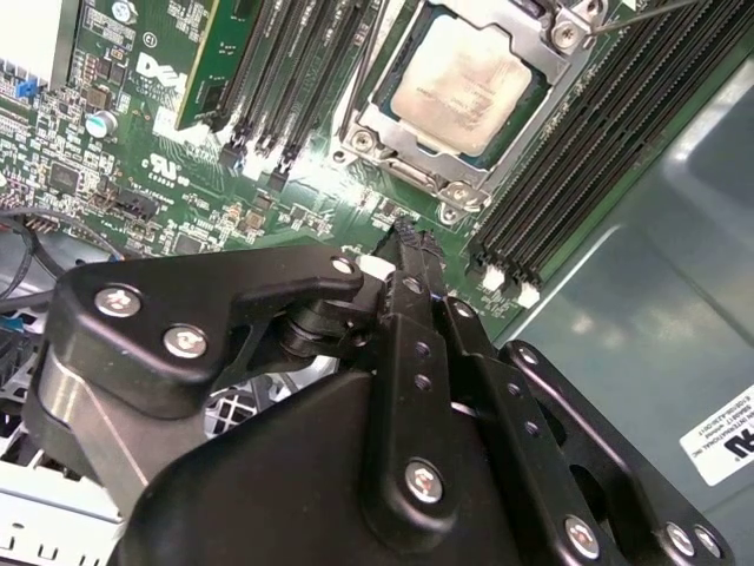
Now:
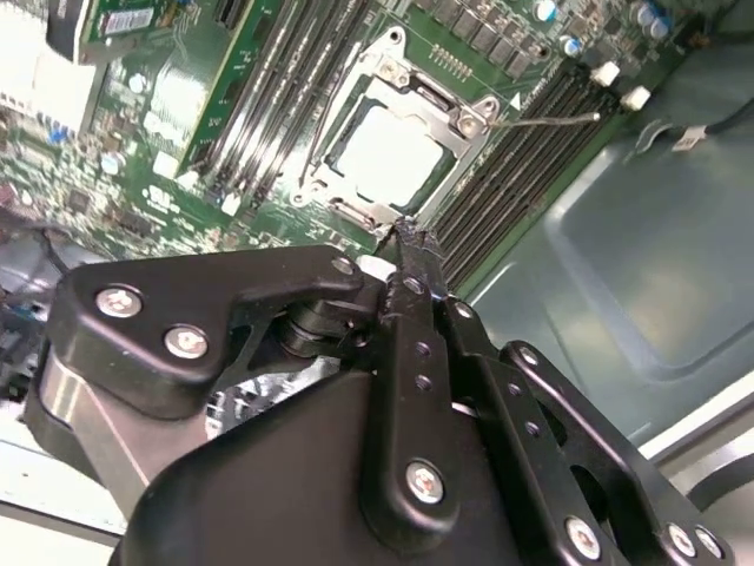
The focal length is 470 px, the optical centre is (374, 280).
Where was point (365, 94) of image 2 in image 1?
[427, 1]
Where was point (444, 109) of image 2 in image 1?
[534, 13]
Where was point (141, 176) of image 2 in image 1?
[139, 140]
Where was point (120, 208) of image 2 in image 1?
[116, 184]
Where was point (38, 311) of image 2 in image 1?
[26, 320]
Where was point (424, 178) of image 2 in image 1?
[505, 116]
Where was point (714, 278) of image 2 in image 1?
out of view
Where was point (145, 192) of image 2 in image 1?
[145, 162]
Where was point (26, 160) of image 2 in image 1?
out of view
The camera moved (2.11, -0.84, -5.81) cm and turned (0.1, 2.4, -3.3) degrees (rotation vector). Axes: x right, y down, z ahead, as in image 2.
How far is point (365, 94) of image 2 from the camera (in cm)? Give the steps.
Match in image 1: (427, 1)
Lens distortion: small
Corrected for the turn = (427, 1) rotated by (-0.1, -2.4, 3.3) degrees = (423, 6)
Disparity in y = 6 - 94 = -88 px
Pixels from centre = 6 - 280 = -274 px
Depth = (focal length * move down - pixels from centre * move ahead) / disparity = (470 * (-0.84) - (-274) * (-5.81)) / (-88) = (-394.8 - 1591.94) / (-88) = -1986.74 / (-88) = 22.6 cm
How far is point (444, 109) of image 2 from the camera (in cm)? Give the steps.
Match in image 1: (534, 13)
Lens distortion: small
Corrected for the turn = (534, 13) rotated by (-0.1, -2.4, 3.3) degrees = (527, 27)
Disparity in x = 527 - 444 = 83 px
Pixels from centre = 527 - 374 = 153 px
Depth = (focal length * move right - pixels from centre * move ahead) / disparity = (470 * 2.11 - 153 * (-5.81)) / 83 = (991.7 - (-888.93)) / 83 = 1880.63 / 83 = 22.7 cm
